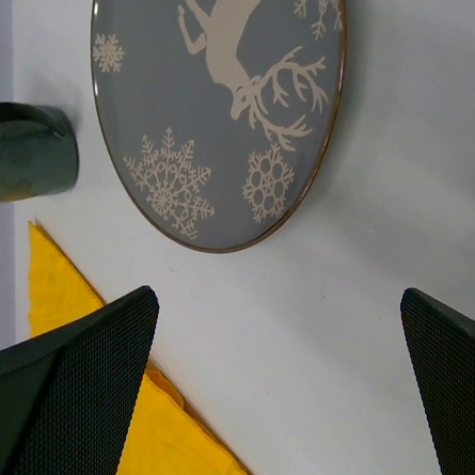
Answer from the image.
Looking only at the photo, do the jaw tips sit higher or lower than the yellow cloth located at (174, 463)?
In the photo, the jaw tips appear higher than the yellow cloth located at (174, 463).
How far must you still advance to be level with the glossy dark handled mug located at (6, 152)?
Roughly 19.0 cm ahead of the tips.
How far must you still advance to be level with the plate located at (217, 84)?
Roughly 14.4 cm ahead of the tips.
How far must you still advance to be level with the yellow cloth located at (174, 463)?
Roughly 0.9 cm ahead of the tips.
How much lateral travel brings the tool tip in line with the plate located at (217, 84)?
About 3.7 cm to the left, I think.
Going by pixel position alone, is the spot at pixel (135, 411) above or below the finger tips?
In the frame, the spot at pixel (135, 411) is below the finger tips.
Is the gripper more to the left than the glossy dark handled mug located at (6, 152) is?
No.
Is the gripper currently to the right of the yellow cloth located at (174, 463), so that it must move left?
Yes.
